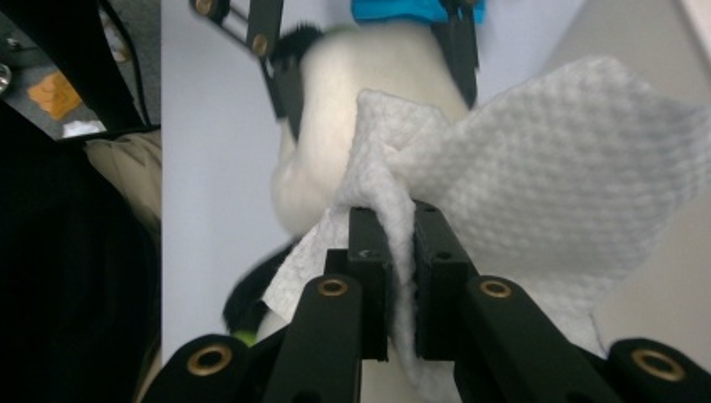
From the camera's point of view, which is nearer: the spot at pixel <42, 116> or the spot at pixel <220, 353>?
the spot at pixel <220, 353>
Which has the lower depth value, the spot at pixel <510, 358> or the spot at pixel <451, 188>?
the spot at pixel <510, 358>
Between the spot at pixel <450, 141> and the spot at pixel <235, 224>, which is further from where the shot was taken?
the spot at pixel <235, 224>
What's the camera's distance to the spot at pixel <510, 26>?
about 34.5 centimetres
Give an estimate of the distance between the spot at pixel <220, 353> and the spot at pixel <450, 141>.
about 7.4 centimetres
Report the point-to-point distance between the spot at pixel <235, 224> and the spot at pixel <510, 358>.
about 25.2 centimetres
